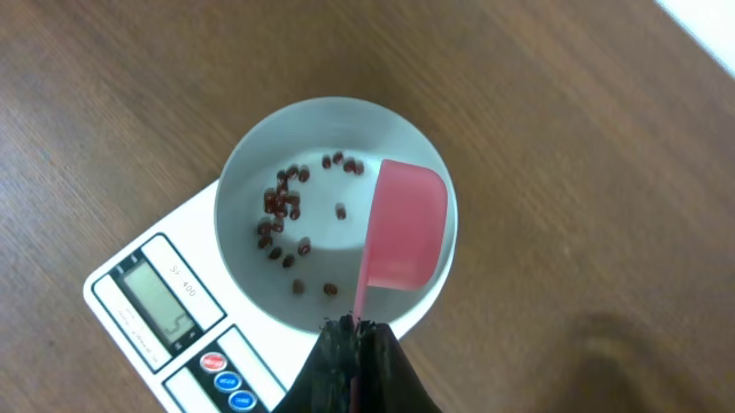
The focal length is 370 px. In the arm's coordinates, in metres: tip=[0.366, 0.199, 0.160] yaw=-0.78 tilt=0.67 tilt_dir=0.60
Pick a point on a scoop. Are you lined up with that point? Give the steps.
Scoop: pixel (402, 250)
Going straight down, the gripper lands at: (333, 316)
Offset right in the image ≈ 0.014 m
Offset up in the image ≈ 0.025 m
Image right, in the arm's axes = (cos(yaw), sin(yaw)) = (cos(-0.78), sin(-0.78)) = (0.711, -0.703)
Image up, in the arm's axes = (-sin(yaw), cos(yaw)) = (0.703, 0.711)
Move = offset right * image right + offset up * image up = 0.014 * (0.711, -0.703) + 0.025 * (0.703, 0.711) = (0.028, 0.008) m
Target = tip + move = (0.366, 0.199) + (0.028, 0.008) = (0.394, 0.207) m
Distance to move = sqrt(0.028^2 + 0.008^2) = 0.029 m
Lined up (within 0.02 m)? 0.029 >= 0.02, so no
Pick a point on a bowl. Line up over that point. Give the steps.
Bowl: pixel (319, 126)
Going straight down, the gripper lands at: (333, 316)
Offset right in the image ≈ -0.011 m
Offset up in the image ≈ 0.103 m
Image right, in the arm's axes = (cos(yaw), sin(yaw)) = (cos(-0.78), sin(-0.78)) = (0.711, -0.703)
Image up, in the arm's axes = (-sin(yaw), cos(yaw)) = (0.703, 0.711)
Move = offset right * image right + offset up * image up = -0.011 * (0.711, -0.703) + 0.103 * (0.703, 0.711) = (0.065, 0.081) m
Target = tip + move = (0.366, 0.199) + (0.065, 0.081) = (0.431, 0.280) m
Distance to move = sqrt(0.065^2 + 0.081^2) = 0.104 m
Already lined up (within 0.02 m)? 0.104 >= 0.02, so no
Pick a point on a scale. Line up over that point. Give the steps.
Scale: pixel (215, 355)
Going straight down, the gripper lands at: (333, 316)
Offset right in the image ≈ -0.068 m
Offset up in the image ≈ -0.025 m
Image right, in the arm's axes = (cos(yaw), sin(yaw)) = (cos(-0.78), sin(-0.78)) = (0.711, -0.703)
Image up, in the arm's axes = (-sin(yaw), cos(yaw)) = (0.703, 0.711)
Move = offset right * image right + offset up * image up = -0.068 * (0.711, -0.703) + (-0.025) * (0.703, 0.711) = (-0.066, 0.030) m
Target = tip + move = (0.366, 0.199) + (-0.066, 0.030) = (0.300, 0.229) m
Distance to move = sqrt((-0.066)^2 + 0.030^2) = 0.072 m
Already lined up (within 0.02 m)? 0.072 >= 0.02, so no
